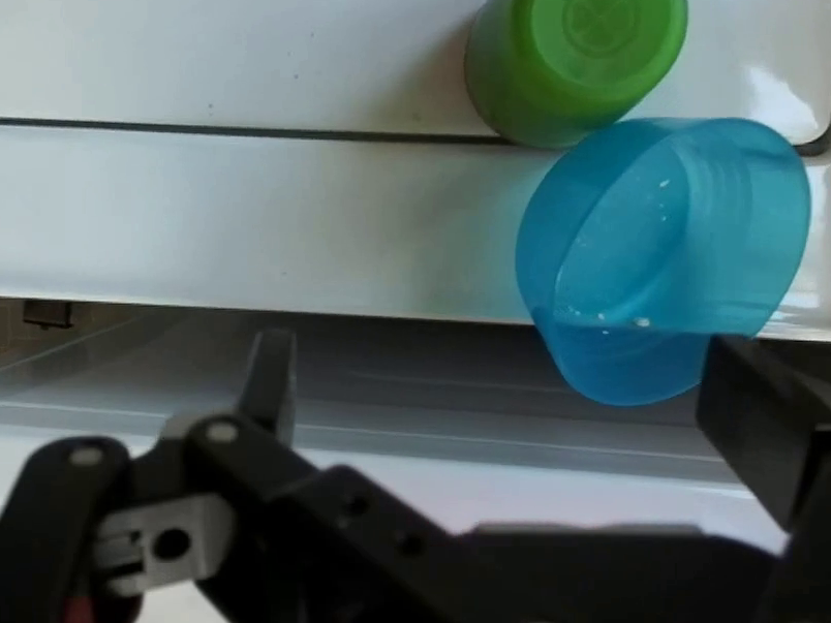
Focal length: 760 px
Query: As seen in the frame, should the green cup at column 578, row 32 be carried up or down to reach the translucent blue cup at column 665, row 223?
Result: Down.
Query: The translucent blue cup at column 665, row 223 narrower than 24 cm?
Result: Yes.
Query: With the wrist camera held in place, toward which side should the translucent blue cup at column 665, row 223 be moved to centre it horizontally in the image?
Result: Left.
